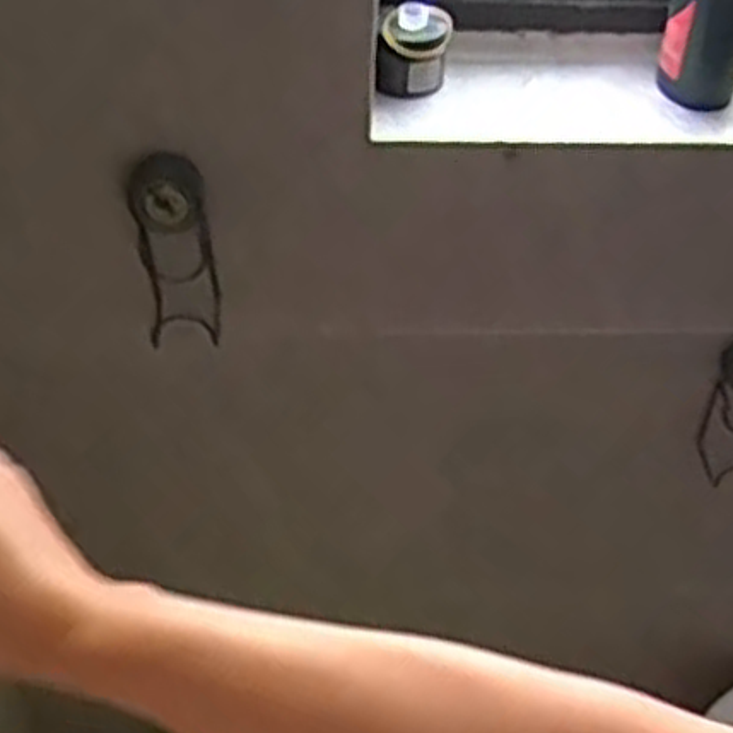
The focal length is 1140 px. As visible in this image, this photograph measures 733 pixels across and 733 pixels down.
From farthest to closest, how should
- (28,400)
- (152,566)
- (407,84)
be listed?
1. (152,566)
2. (28,400)
3. (407,84)

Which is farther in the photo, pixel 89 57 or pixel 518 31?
pixel 518 31

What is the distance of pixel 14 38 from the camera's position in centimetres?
81.9

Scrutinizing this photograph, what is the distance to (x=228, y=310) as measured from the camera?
3.310 feet

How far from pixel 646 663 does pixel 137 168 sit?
0.846 metres

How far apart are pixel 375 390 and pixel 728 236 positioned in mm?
345

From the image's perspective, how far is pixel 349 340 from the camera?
1.031 metres

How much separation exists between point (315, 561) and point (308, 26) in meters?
0.599

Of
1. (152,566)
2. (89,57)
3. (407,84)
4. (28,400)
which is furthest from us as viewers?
(152,566)

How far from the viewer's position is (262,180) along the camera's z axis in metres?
0.908

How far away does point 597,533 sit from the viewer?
118.2cm

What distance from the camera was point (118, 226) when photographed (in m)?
0.950

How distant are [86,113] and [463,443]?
475 mm

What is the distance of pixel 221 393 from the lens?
1.079 meters

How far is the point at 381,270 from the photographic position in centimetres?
96.6

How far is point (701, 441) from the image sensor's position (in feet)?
3.606

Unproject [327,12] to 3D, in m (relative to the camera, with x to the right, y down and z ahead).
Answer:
(-0.027, -0.244, 0.803)

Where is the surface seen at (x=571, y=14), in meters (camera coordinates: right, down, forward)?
(0.174, -0.296, 0.976)

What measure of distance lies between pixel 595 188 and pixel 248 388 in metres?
0.369

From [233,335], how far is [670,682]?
0.724 m

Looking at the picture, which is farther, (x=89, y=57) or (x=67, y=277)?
(x=67, y=277)

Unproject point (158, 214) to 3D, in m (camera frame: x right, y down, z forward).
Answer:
(-0.159, -0.115, 0.878)
